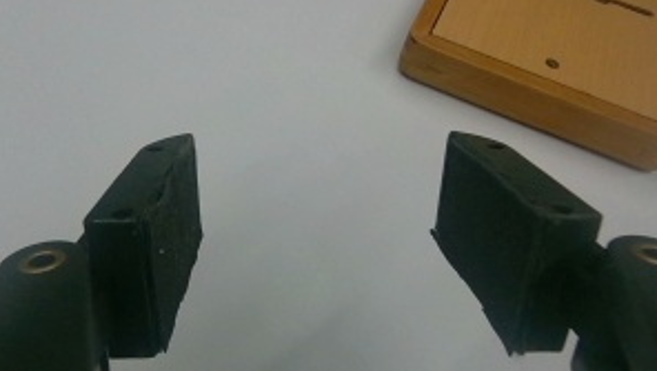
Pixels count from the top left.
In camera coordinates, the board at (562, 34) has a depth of 10.1 in.
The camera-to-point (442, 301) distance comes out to 7.0 in.
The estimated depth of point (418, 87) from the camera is 9.4 in.
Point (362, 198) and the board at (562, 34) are 5.8 in apart.
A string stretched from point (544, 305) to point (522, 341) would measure 0.3 in.
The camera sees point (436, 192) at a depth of 8.0 in.
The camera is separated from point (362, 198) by 7.7 in.
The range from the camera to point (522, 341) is 3.4 in.
